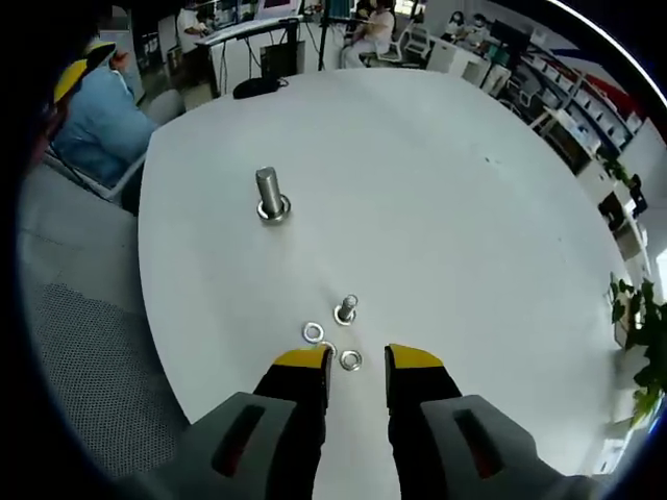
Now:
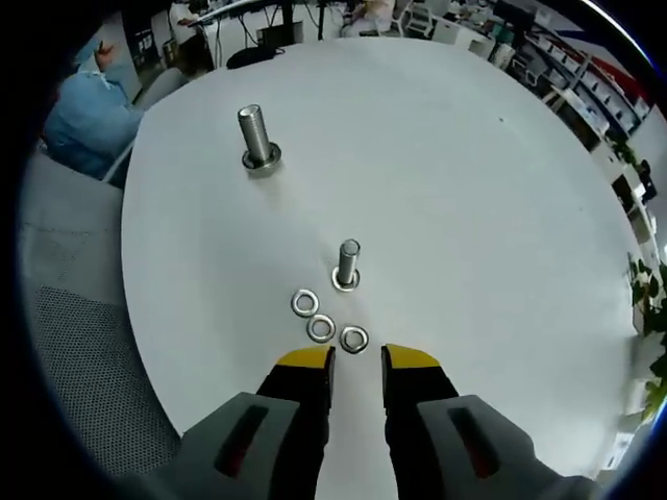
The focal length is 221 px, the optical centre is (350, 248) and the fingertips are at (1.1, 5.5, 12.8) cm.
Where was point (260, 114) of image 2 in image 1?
[274, 175]
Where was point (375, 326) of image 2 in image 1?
[369, 351]
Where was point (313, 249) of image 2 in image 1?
[318, 291]
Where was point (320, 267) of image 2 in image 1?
[324, 306]
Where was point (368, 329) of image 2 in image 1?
[363, 353]
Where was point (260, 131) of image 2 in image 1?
[273, 190]
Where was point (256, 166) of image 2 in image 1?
[269, 217]
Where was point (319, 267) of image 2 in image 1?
[324, 305]
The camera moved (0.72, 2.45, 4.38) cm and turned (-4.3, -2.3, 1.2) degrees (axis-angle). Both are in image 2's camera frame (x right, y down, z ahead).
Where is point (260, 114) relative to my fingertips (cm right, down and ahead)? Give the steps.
In image 1: (274, 175)
Lens distortion: too large to triangulate
Estimated depth ≈ 13.4 cm
Right of the camera ≈ -6.8 cm
Down from the camera ≈ -10.2 cm
From the fingertips = (right, down, depth) − fingertips = (-6.8, -10.2, 13.4) − (1.1, 5.5, 12.8) = (-7.9, -15.7, 0.6) cm
Between the fingers? no
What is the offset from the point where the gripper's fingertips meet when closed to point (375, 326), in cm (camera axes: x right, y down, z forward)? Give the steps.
In image 1: (369, 351)
Lens distortion: small
Corrected for the turn = (369, 351) rotated by (4.3, 2.3, -1.2) degrees = (379, 331)
Shift in y = 331 − 326 = 5 px, too small to triangulate
Estimated depth ≈ 14.4 cm
Right of the camera ≈ 1.8 cm
Down from the camera ≈ 5.3 cm
From the fingertips = (right, down, depth) − fingertips = (1.8, 5.3, 14.4) − (1.1, 5.5, 12.8) = (0.7, -0.2, 1.6) cm
Between the fingers? no
